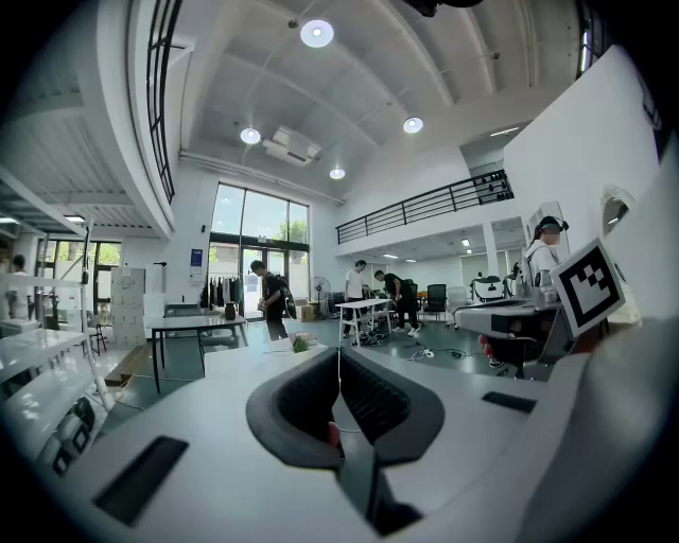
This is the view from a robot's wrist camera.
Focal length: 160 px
(1) Estimate the camera's range to the surface at column 296, row 347.
Solution: roughly 0.87 m
(2) The surface at column 210, row 212 and the surface at column 395, row 348: which one is nearer to the camera?
Solution: the surface at column 395, row 348
(3) Camera-to-table at column 255, row 360 range?
Solution: roughly 0.78 m
